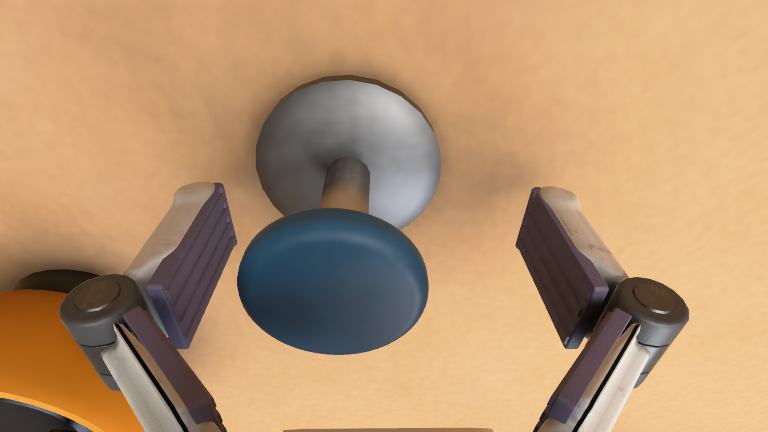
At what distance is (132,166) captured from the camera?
156 mm

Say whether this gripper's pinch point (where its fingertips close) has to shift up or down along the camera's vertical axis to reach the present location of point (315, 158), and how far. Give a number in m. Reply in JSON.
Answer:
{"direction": "up", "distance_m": 0.019}

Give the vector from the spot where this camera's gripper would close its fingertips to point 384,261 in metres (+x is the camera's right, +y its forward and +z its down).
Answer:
(0.002, -0.044, 0.011)

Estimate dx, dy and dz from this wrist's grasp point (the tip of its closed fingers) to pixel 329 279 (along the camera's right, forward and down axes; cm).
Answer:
(-1.1, -4.0, 1.6)

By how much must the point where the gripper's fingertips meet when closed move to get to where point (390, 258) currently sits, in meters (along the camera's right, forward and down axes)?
(0.003, -0.044, 0.010)

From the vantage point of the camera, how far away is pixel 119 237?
0.178 meters

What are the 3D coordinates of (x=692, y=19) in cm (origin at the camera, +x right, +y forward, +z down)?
(9.5, 12.6, -6.0)

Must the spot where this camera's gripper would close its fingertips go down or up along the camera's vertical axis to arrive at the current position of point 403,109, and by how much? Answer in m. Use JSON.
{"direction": "up", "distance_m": 0.034}

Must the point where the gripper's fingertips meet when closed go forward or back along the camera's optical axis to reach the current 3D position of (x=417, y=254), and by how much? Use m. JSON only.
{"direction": "back", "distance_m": 0.039}

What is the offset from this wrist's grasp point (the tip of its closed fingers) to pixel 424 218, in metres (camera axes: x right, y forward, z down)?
(0.019, 0.036, 0.002)

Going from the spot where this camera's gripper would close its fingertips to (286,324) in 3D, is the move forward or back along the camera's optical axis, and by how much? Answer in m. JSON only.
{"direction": "back", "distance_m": 0.031}

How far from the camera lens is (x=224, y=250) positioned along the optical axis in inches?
5.10

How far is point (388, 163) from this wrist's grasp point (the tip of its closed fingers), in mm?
21

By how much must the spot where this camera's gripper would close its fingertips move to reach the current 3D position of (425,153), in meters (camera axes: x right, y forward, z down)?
(0.016, 0.008, -0.021)

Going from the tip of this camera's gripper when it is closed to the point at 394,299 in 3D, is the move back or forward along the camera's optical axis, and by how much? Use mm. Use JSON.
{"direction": "back", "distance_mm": 36}

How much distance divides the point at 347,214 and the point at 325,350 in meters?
0.044

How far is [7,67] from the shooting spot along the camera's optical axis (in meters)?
0.134

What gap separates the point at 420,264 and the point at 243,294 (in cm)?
4.3

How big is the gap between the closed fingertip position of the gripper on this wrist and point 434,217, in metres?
0.042

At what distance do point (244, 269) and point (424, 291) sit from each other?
0.043 m
